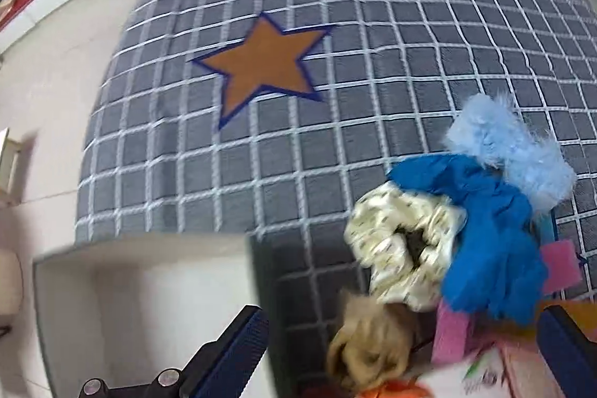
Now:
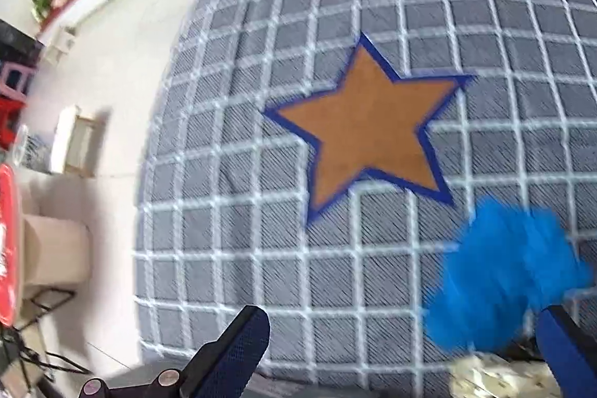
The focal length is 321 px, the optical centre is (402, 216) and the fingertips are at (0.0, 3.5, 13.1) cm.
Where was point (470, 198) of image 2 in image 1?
[333, 95]
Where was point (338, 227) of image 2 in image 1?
[241, 127]
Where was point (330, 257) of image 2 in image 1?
[235, 147]
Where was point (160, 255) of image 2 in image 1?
[103, 174]
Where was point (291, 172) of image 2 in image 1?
[209, 96]
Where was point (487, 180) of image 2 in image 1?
[345, 84]
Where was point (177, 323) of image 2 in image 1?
[110, 229]
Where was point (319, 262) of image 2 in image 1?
[227, 152]
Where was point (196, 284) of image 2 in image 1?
[131, 190]
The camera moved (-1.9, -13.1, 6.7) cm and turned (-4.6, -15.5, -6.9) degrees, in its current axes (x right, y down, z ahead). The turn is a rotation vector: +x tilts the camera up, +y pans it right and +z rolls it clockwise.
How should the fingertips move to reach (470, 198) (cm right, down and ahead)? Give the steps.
In image 1: (333, 95)
Lens distortion: too large to triangulate
Depth ≈ 21.9 cm
Right of the camera = (x − centre x) × depth ÷ focal length = (470 − 402) × 21.9 ÷ 321 = 4.6 cm
Down from the camera = (y − centre y) × depth ÷ focal length = (198 − 216) × 21.9 ÷ 321 = -1.2 cm
Offset = (right, down, depth) − fingertips = (4.6, -1.2, 21.9) − (0.0, 3.5, 13.1) = (4.6, -4.7, 8.8) cm
Between the fingers? no
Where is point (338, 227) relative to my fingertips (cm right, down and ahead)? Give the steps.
In image 1: (241, 127)
Lens distortion: too large to triangulate
Depth ≈ 22.3 cm
Right of the camera = (x − centre x) × depth ÷ focal length = (338 − 402) × 22.3 ÷ 321 = -4.4 cm
Down from the camera = (y − centre y) × depth ÷ focal length = (227 − 216) × 22.3 ÷ 321 = 0.8 cm
Offset = (right, down, depth) − fingertips = (-4.4, 0.8, 22.3) − (0.0, 3.5, 13.1) = (-4.4, -2.7, 9.2) cm
Between the fingers? no
